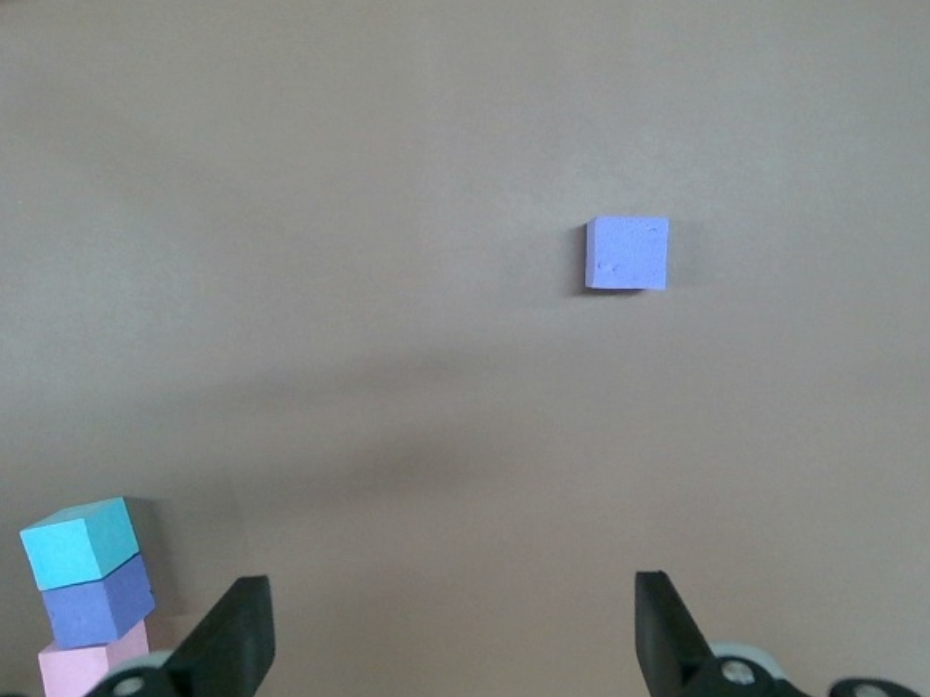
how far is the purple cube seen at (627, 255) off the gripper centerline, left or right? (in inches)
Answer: 4.8 in right
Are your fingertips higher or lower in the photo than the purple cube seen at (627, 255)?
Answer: lower
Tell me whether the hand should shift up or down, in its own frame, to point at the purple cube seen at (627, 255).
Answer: up
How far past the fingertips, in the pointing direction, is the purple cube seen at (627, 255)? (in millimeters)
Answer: 361 mm
